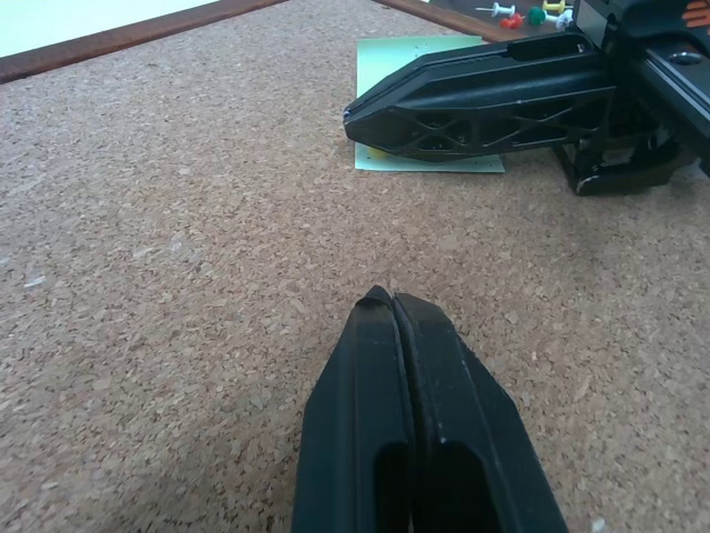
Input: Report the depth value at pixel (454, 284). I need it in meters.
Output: 0.118 m
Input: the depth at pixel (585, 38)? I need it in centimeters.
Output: 12.5 cm
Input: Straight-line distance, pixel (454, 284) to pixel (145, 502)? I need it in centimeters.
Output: 8.5 cm
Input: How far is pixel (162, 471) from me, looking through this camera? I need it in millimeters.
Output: 82 mm
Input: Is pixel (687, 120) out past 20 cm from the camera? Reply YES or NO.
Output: NO
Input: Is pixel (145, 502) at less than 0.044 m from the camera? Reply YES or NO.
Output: NO
